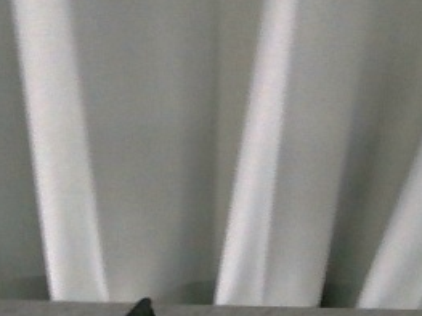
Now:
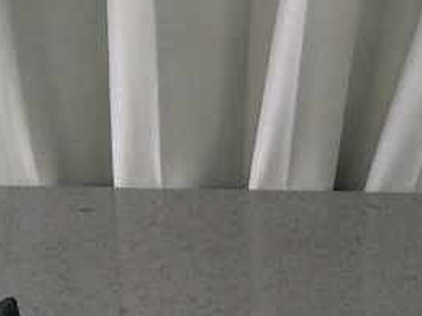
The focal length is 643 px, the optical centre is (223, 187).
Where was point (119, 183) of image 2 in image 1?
[56, 296]
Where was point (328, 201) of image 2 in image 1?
out of view
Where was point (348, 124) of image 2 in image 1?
[339, 229]
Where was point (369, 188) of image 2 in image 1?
[364, 304]
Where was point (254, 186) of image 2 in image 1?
[222, 301]
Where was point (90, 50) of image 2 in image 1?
[13, 142]
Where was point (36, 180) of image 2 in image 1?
out of view
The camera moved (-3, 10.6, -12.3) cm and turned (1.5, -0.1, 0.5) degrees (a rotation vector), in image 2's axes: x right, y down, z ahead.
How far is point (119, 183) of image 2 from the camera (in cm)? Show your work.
Match in image 1: (56, 296)
Lens distortion: small
With the camera's turn undone = (56, 296) rotated by (-1.5, 0.1, -0.5) degrees = (57, 315)
Shift in y = 315 − 183 = 132 px
Pixels from centre = 315 − 187 = 128 px
Depth = (focal length × move down − pixels from centre × move ahead) / shift = (643 × 10.6 − 128 × (-12.3)) / 132 = (6815.8 − (-1574.4)) / 132 = 8390.2 / 132 = 63.6 cm
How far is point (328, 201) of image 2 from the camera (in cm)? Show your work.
Match in image 1: out of view, so can't triangulate
Depth ≈ 62.8 cm
